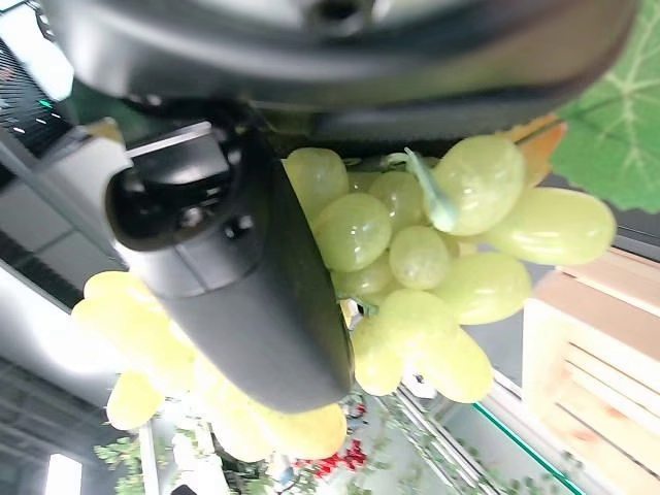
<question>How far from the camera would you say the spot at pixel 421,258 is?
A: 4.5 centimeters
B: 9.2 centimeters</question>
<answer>B</answer>
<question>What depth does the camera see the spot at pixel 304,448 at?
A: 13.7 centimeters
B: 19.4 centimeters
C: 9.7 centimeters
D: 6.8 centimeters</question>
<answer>C</answer>
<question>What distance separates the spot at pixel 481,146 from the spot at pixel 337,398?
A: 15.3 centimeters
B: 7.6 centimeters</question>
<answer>B</answer>
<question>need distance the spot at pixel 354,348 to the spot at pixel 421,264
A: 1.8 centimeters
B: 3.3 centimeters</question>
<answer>B</answer>
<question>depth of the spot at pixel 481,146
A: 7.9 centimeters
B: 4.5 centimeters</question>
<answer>A</answer>
